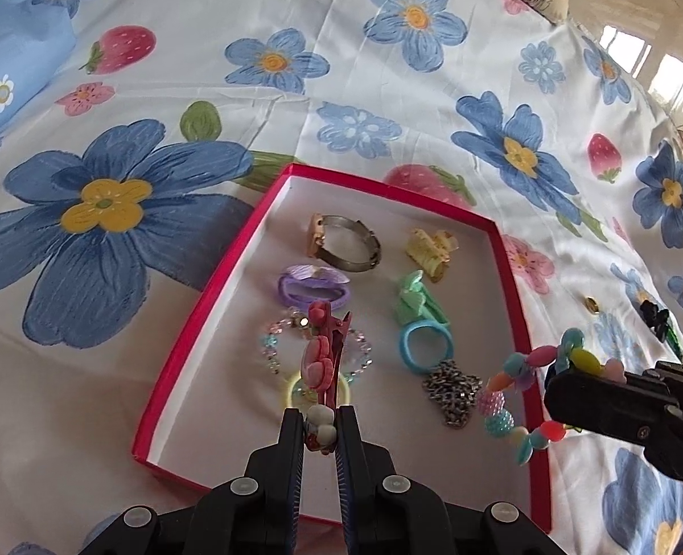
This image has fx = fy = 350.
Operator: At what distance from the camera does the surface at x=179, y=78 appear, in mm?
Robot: 431 mm.
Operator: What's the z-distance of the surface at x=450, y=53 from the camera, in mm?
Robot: Close to 520 mm.
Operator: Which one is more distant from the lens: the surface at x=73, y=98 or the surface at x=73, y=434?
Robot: The surface at x=73, y=98 is more distant.
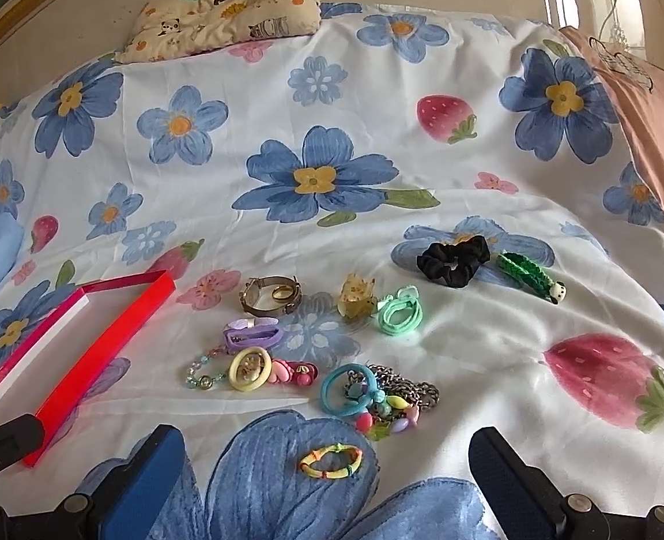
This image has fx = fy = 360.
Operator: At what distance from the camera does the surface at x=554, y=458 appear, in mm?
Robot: 146 mm.
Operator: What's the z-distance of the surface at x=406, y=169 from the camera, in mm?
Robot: Close to 581 mm.
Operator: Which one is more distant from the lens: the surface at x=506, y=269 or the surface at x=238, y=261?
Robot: The surface at x=238, y=261 is more distant.
